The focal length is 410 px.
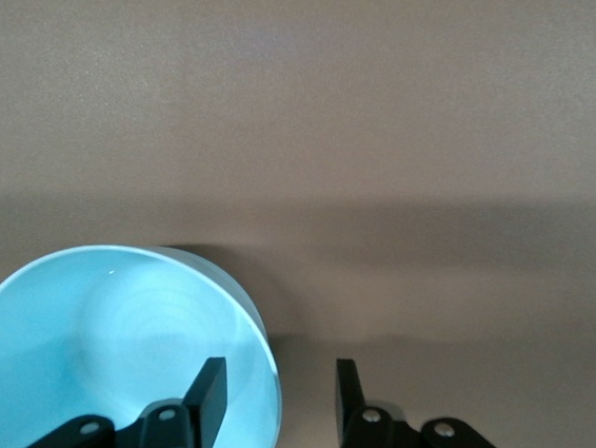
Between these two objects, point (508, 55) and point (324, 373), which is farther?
point (324, 373)

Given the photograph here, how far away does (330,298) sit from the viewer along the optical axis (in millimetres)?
186

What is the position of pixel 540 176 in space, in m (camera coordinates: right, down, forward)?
(0.105, -0.020, 0.172)

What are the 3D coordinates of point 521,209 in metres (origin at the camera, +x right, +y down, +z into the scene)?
(0.098, -0.006, 0.175)

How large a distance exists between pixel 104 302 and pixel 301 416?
10.9 centimetres

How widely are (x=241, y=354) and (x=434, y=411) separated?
0.320 feet

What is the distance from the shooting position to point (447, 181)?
6.87 inches

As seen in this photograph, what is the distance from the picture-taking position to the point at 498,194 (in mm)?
174

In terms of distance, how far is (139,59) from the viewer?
17.2 centimetres

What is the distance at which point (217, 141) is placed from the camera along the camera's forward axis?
177 millimetres

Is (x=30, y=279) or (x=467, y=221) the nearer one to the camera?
(x=30, y=279)

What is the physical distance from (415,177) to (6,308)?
6.71 inches

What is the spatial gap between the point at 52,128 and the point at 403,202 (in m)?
0.16

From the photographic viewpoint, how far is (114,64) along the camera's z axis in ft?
0.57

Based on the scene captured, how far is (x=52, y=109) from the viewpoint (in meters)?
0.18

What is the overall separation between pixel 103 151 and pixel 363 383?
0.16 m

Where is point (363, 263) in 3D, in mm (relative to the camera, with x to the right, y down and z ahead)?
(30, 18, 183)

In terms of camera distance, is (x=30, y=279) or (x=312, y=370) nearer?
(x=30, y=279)

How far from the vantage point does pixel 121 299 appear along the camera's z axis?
0.19 m

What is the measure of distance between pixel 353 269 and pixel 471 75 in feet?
0.31

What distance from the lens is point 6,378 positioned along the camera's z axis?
167mm
